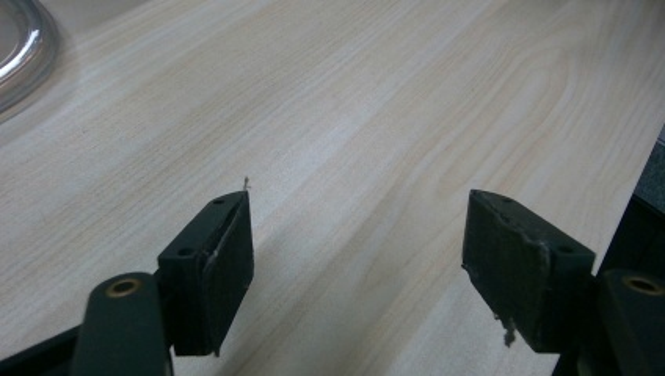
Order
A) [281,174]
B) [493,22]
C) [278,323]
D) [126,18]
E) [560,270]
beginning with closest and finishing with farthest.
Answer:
[560,270] < [278,323] < [281,174] < [126,18] < [493,22]

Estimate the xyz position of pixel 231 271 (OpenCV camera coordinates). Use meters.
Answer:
(-0.024, 0.019, 0.079)

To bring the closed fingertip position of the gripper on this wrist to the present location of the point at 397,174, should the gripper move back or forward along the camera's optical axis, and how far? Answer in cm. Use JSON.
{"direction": "forward", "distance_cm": 2.7}

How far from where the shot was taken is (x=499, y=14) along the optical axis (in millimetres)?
192

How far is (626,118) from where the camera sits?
0.172m

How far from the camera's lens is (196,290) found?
0.065 m

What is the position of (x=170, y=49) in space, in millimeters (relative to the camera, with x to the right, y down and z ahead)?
(-72, -62, 150)

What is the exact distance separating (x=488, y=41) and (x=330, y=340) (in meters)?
0.170

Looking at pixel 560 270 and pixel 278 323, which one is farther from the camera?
pixel 278 323

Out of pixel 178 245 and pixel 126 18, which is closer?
pixel 178 245

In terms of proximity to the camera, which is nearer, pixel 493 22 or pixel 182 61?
pixel 182 61

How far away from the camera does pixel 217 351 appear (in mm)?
70

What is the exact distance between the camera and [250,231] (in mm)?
95

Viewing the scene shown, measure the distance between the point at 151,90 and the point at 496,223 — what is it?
0.138 m

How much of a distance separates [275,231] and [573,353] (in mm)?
91

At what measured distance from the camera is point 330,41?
165 mm

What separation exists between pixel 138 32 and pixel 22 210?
0.290 feet

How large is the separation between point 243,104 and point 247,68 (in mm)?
20

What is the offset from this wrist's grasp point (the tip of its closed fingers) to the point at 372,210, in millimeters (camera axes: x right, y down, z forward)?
(6, 1, 19)

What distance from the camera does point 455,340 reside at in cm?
11.6

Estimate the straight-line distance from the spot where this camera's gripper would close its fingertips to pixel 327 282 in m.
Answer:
0.029

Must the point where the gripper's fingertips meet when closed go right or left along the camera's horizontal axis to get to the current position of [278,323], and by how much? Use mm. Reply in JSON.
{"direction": "left", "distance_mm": 27}

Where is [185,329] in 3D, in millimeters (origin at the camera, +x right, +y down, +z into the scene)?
(-29, 28, 67)

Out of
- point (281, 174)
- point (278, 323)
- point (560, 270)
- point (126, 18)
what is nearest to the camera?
point (560, 270)

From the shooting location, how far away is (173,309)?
65 millimetres

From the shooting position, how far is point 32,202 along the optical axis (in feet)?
0.380

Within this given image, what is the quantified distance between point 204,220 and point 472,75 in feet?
0.489
